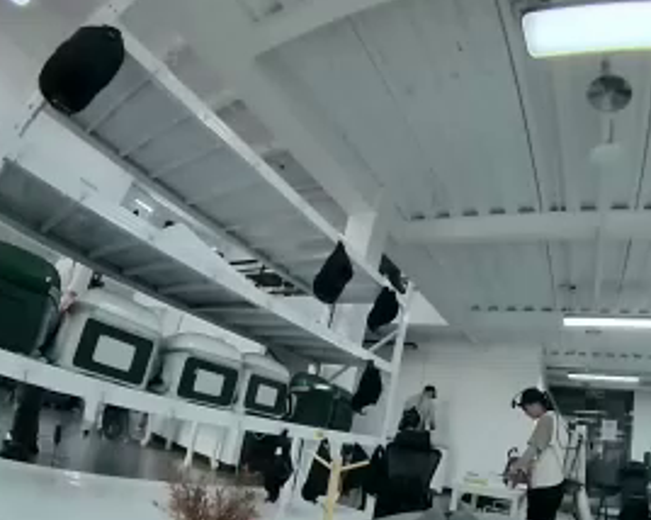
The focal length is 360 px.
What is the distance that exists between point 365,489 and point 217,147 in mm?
1713

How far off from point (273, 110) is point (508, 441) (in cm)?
439.4

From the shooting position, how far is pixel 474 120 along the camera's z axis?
208.9cm

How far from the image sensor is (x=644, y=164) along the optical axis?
176.1cm

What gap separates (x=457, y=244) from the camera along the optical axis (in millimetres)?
3259

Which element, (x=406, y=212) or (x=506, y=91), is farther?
(x=406, y=212)

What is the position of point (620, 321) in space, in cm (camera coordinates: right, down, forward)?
(280.9, 50.5, 274.5)

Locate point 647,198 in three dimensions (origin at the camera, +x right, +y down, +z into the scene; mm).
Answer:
(2175, -554, 1953)

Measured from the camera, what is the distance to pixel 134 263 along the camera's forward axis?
54.66 inches

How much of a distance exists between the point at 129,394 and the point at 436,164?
2.306 metres

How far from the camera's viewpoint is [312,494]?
1.334 meters

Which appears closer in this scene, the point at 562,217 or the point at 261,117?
the point at 261,117

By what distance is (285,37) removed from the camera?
6.014 feet

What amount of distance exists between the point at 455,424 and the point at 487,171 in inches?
137.33

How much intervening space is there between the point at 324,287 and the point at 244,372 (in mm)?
476

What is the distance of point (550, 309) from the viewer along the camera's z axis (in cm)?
378.6

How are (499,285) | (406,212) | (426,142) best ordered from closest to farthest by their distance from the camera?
(426,142) < (406,212) < (499,285)

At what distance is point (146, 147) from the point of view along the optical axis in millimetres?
1446

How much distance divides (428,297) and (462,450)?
7.069 feet

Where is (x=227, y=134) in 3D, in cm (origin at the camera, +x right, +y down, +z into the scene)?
(-33.3, -41.5, 126.7)

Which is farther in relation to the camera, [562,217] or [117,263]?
[562,217]

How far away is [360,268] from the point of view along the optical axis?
1856 millimetres

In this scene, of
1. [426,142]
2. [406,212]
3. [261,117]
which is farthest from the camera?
[406,212]
